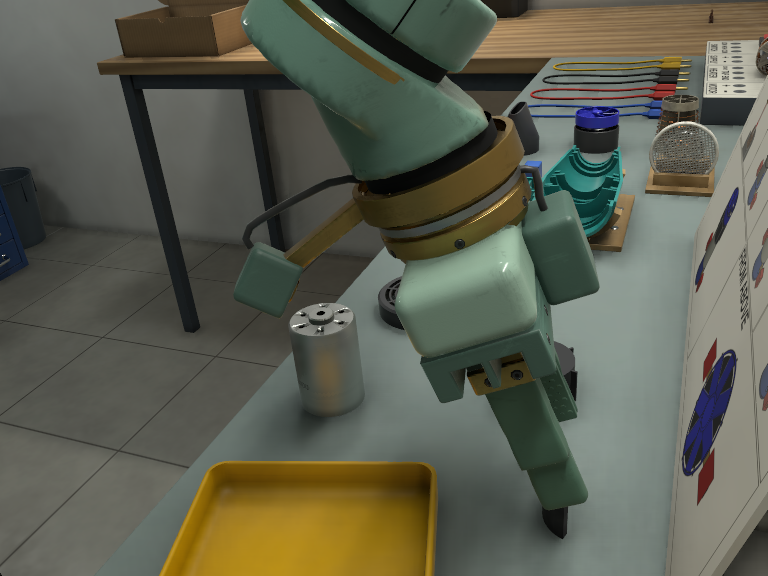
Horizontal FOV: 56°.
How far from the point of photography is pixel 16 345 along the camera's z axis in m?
2.140

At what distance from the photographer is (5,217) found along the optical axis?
254.3 centimetres

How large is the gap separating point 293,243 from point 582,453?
7.233 ft

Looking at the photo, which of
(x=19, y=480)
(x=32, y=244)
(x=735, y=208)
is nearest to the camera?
(x=735, y=208)

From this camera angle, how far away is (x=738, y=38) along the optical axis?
134.9 cm

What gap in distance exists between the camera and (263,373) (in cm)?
189.5

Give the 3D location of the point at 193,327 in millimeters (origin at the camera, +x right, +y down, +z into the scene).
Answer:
(-557, 115, 2104)

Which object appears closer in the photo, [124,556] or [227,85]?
[124,556]

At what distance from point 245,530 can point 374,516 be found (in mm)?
67

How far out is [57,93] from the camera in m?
2.639

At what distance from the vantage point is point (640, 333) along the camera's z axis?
0.509m

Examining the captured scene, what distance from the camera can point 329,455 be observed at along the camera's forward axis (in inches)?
16.71

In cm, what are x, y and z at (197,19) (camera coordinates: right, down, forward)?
(-42.7, -61.5, 164.9)

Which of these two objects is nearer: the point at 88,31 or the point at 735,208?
the point at 735,208

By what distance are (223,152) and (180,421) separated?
3.552ft

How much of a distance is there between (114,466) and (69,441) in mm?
174

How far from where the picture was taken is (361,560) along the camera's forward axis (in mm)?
350

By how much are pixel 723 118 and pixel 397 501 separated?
0.738 meters

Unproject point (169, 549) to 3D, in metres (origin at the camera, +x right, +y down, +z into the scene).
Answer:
(-0.111, 0.135, 0.372)

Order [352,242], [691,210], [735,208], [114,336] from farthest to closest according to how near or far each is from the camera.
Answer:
1. [352,242]
2. [114,336]
3. [691,210]
4. [735,208]

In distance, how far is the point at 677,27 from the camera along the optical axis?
1.497 meters

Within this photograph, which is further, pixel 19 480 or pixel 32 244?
pixel 32 244

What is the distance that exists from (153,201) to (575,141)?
1.358 meters
